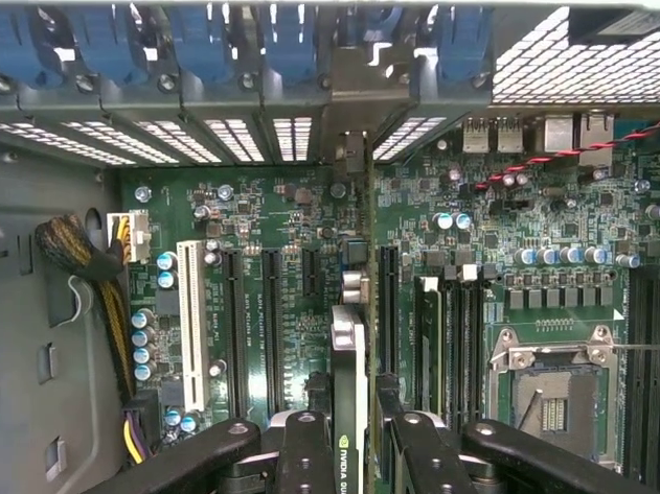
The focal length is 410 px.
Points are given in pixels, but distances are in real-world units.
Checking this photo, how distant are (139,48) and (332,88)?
4.8 cm

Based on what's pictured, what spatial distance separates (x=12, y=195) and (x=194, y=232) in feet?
0.279

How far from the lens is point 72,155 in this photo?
0.162m

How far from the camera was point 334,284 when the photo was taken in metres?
0.222

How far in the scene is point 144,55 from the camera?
0.328 feet

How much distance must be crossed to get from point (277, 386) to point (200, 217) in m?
0.099

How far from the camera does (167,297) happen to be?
21.0cm

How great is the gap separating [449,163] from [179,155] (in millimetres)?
136

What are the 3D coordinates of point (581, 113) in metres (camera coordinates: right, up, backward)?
(0.119, 0.064, -0.194)

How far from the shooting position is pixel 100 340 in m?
0.197

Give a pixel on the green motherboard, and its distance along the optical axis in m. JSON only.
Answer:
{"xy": [289, 204], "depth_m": 0.218}

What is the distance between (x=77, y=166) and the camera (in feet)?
0.592

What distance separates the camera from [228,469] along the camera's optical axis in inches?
3.68

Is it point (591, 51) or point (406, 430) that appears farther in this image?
point (591, 51)

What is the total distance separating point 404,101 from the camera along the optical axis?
11.3 centimetres

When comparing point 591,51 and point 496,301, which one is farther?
point 496,301

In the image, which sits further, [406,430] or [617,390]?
[617,390]

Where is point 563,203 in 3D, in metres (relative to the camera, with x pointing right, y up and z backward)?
(0.130, 0.024, -0.228)

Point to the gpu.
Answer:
(350, 408)
